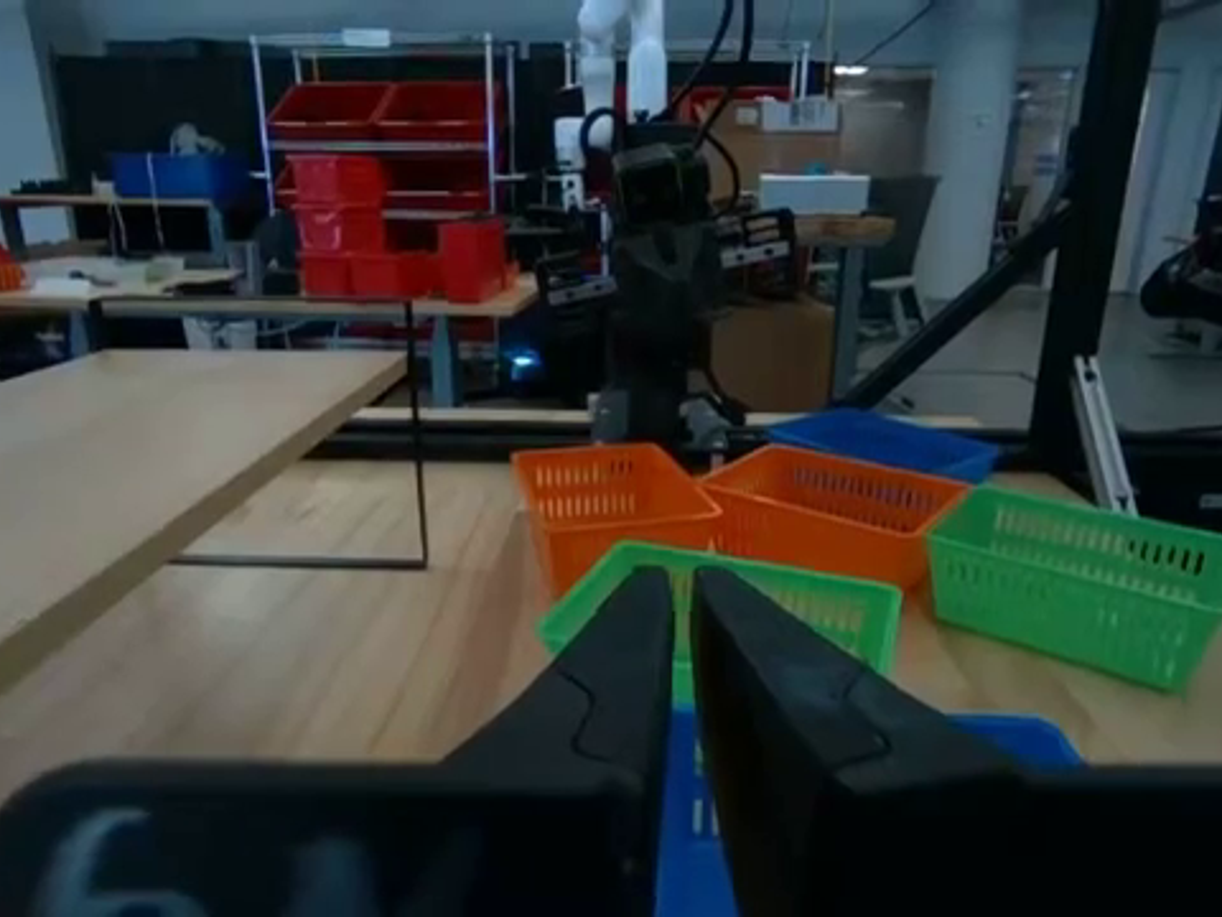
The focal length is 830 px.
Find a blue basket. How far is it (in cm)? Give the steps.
Position in the image: (856, 434)
Edges: (790, 420), (995, 463)
Apparent size = √((995 - 790)² + (463 - 420)²) = 209 px
Real size ≈ 16.9 cm
Depth = focal length × real size / apparent size = 830 × 16.9 / 209 = 67.1 cm
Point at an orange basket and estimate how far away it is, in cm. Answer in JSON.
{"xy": [607, 495], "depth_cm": 64.3}
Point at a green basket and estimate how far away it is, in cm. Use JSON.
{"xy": [1078, 582], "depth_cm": 44.9}
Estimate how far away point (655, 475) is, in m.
0.63
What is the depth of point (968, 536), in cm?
56.5
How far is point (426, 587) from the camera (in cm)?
54.8
